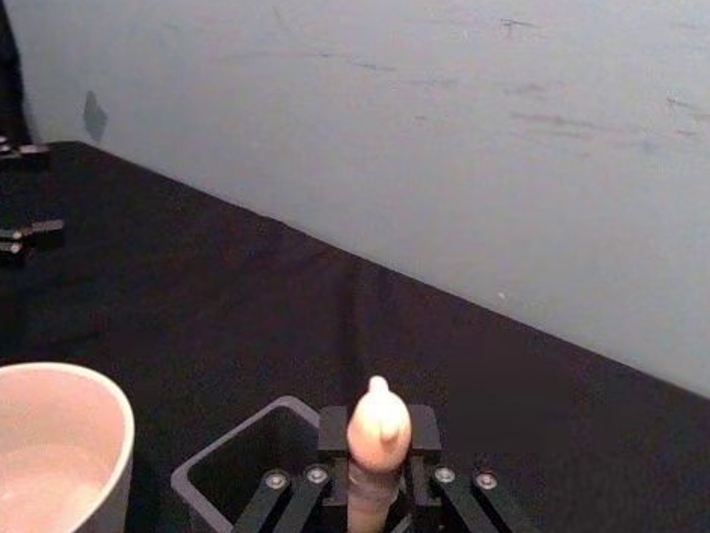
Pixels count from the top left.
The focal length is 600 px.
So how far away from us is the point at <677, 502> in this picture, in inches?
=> 13.1 inches.
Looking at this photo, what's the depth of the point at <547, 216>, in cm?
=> 42.4 centimetres.
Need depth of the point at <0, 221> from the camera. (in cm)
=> 63.7 centimetres.
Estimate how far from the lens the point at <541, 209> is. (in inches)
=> 16.7 inches.
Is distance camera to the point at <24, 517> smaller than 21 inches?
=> Yep.
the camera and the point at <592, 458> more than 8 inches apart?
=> Yep.
